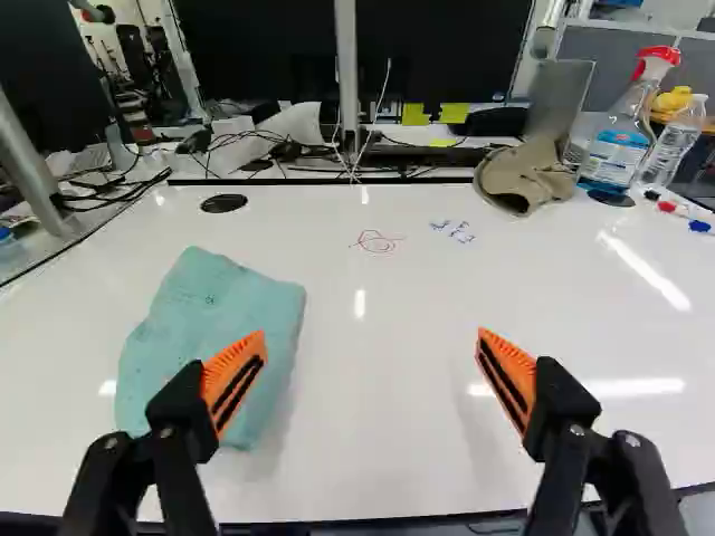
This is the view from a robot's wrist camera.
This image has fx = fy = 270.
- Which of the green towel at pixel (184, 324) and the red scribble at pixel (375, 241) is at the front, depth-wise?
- The green towel.
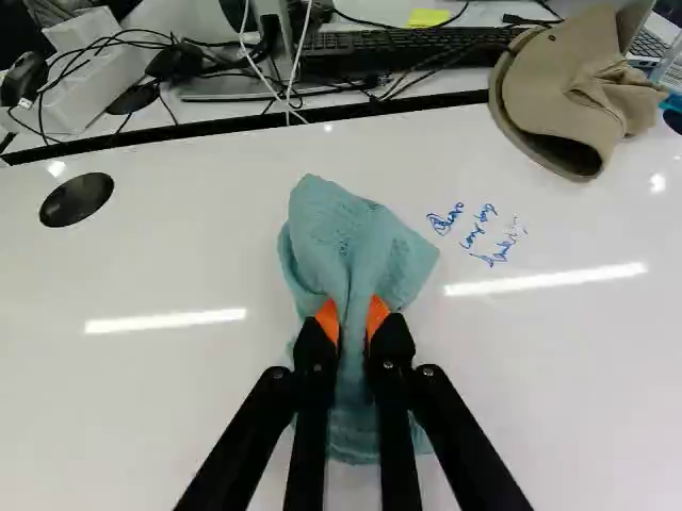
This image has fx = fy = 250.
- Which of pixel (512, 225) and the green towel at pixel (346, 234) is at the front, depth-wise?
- The green towel at pixel (346, 234).
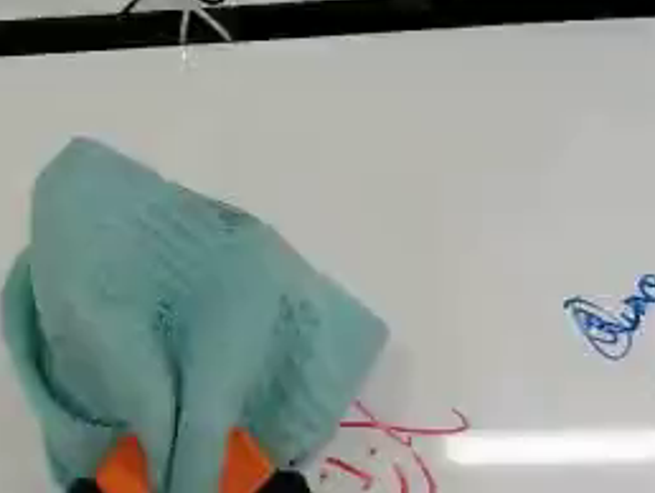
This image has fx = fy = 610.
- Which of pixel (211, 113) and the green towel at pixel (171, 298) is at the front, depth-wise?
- The green towel at pixel (171, 298).
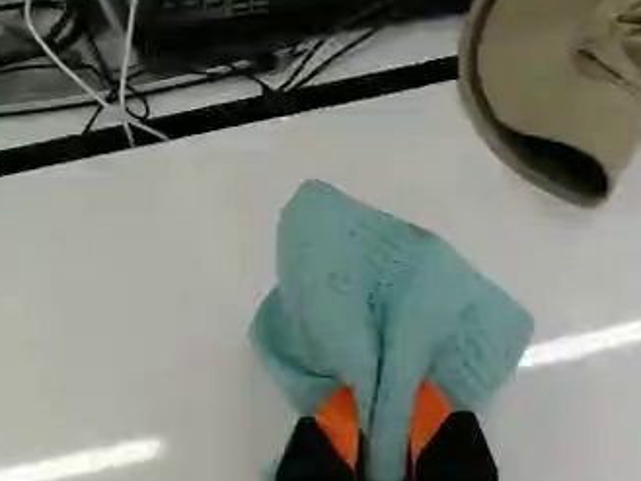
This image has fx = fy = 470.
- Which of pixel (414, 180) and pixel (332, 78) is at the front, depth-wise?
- Pixel (414, 180).
